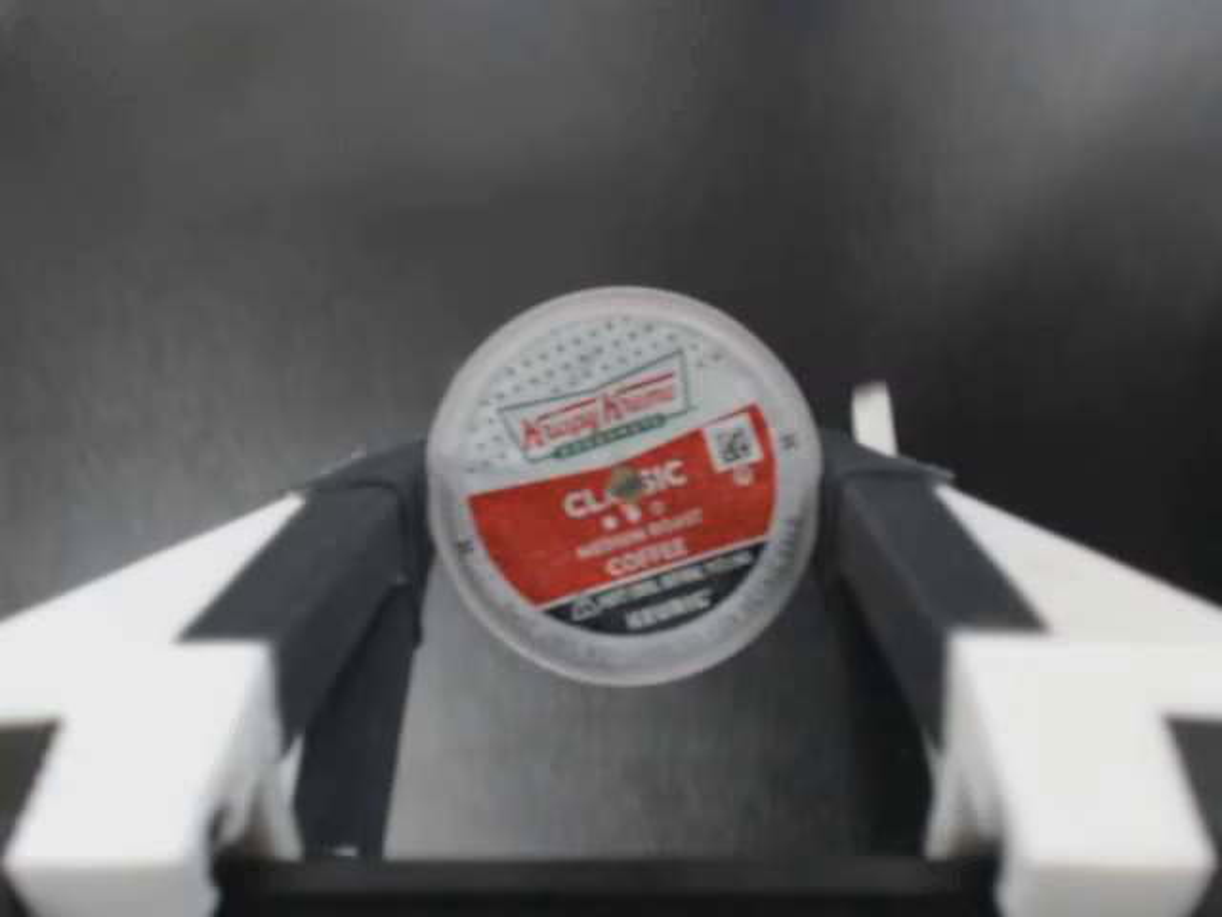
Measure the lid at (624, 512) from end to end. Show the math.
Physical size ≈ 3.8 cm
Edge pixels: (624, 289), (624, 684)
Size in the image = 684 − 289 = 395 px
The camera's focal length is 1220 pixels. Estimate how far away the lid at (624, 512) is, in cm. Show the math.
Distance from the camera = focal length × physical size ÷ size in the image = 1220 × 3.8 ÷ 395 = 11.7 cm
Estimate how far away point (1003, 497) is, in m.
0.300
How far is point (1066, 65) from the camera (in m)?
0.360
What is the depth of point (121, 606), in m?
0.077
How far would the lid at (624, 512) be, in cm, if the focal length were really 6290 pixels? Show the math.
Distance from the camera = focal length × physical size ÷ size in the image = 6290 × 3.8 ÷ 395 = 60.5 cm
